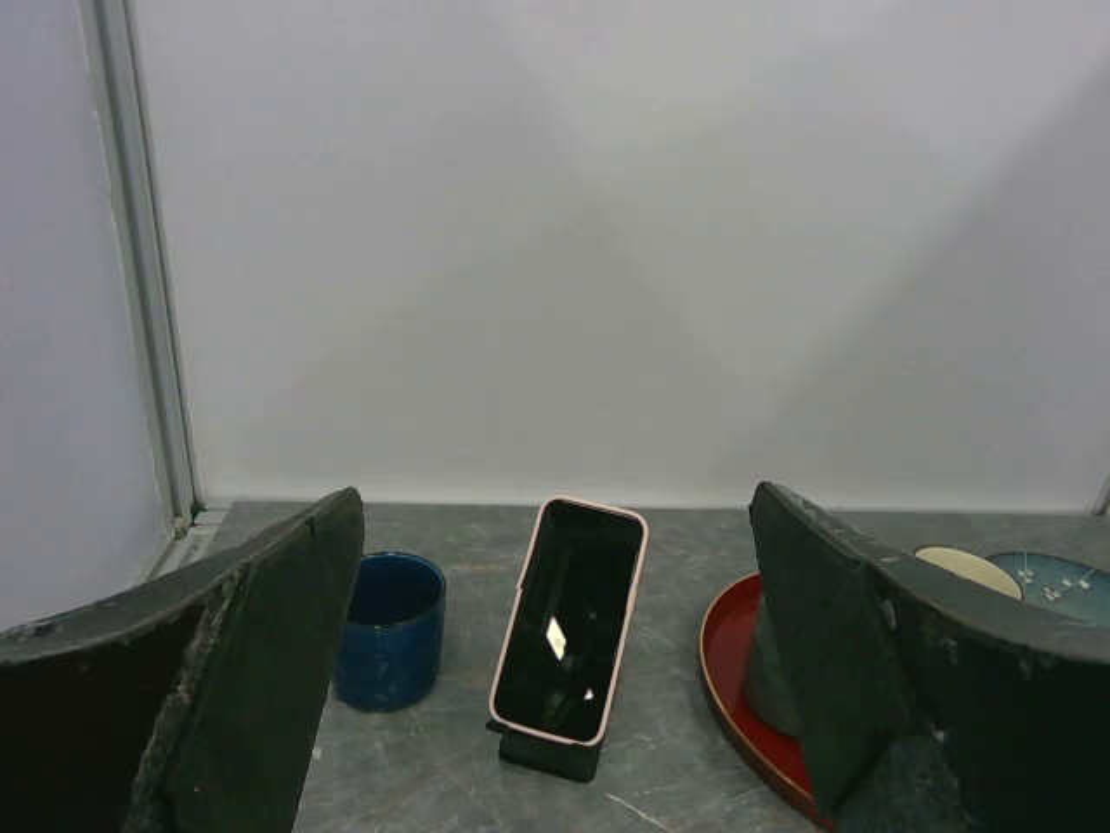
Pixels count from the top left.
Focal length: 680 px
The object referred to as the phone is roughly 5.9 inches long.
The real-world width of the phone is close to 2.9 inches.
Looking through the camera, the phone is about 17.0 inches away.
